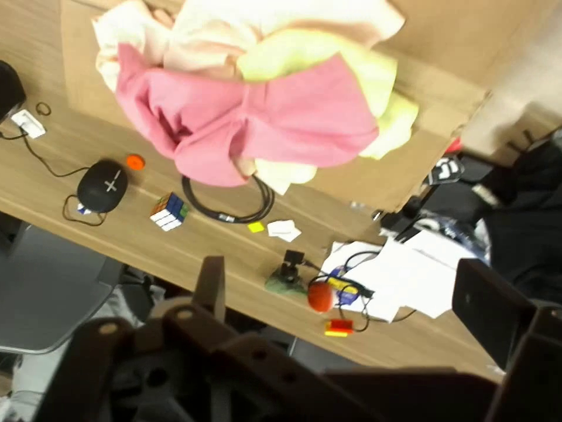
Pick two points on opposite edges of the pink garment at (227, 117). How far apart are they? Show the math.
Real size ~ 25.6 cm
Edges: (125, 112), (377, 125)
Apparent size = sqrt((377 - 125)**2 + (125 - 112)**2) = 252 px
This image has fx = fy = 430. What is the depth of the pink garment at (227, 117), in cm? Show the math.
Depth = focal length * real size / apparent size = 430 * 25.6 / 252 = 43.7 cm
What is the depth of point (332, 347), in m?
1.405
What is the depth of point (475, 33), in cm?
40.7
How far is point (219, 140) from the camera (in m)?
0.415
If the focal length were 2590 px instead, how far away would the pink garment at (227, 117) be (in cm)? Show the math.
Depth = focal length * real size / apparent size = 2590 * 25.6 / 252 = 263.1 cm
